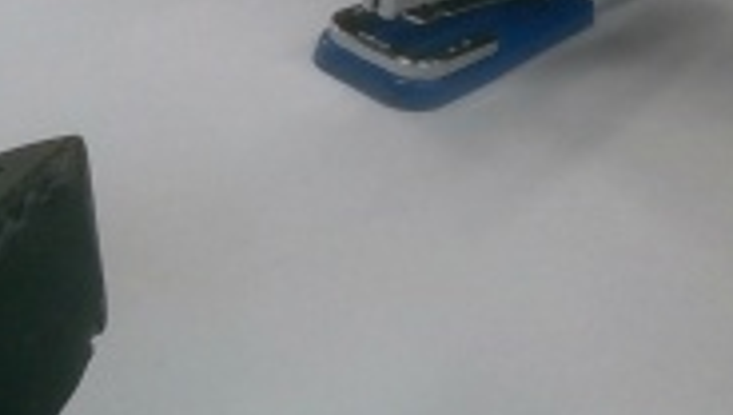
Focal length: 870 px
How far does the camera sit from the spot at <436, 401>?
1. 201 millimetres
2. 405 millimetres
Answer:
1
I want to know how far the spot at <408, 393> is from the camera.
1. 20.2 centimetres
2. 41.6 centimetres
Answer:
1
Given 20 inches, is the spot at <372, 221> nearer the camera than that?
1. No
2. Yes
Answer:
2
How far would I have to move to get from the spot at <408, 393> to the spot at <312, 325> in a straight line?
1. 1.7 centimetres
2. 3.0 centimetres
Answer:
2
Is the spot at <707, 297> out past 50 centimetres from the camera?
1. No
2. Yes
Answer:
1
